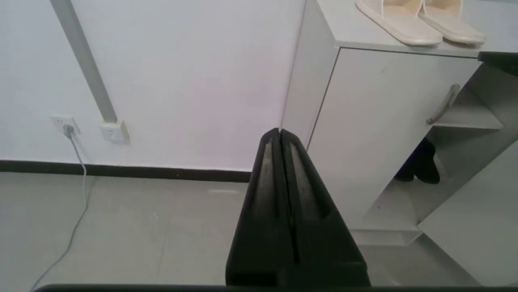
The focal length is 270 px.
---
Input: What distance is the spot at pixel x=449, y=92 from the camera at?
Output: about 51.9 centimeters
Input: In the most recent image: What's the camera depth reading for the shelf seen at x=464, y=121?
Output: about 68.0 centimeters
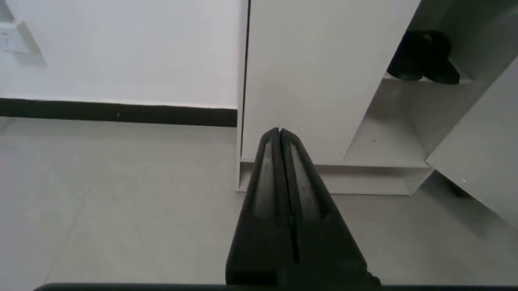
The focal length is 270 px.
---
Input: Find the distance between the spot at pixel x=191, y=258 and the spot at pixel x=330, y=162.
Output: about 43.4 centimeters
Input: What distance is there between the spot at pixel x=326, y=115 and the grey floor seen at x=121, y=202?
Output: about 60.8 centimeters
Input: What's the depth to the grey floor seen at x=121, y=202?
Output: about 74.5 centimeters
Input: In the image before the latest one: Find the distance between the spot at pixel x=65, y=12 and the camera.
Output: about 67.6 centimeters
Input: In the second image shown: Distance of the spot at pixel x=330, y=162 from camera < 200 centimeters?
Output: yes
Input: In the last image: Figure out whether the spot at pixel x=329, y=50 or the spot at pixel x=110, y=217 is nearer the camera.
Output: the spot at pixel x=329, y=50
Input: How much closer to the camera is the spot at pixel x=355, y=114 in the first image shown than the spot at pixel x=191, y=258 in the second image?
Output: 11.8 centimeters
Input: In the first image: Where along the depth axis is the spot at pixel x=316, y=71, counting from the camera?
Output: about 54.6 centimeters
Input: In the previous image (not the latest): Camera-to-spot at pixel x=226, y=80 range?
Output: about 84.1 centimeters
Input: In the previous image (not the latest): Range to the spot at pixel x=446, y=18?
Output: about 51.4 centimeters
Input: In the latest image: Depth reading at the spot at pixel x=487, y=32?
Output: about 58.2 centimeters
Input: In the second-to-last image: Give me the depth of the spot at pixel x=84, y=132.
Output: about 100.2 centimeters
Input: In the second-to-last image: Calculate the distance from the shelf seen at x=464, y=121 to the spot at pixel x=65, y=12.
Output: about 107.9 centimeters
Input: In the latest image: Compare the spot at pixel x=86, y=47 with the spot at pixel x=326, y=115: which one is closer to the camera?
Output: the spot at pixel x=326, y=115
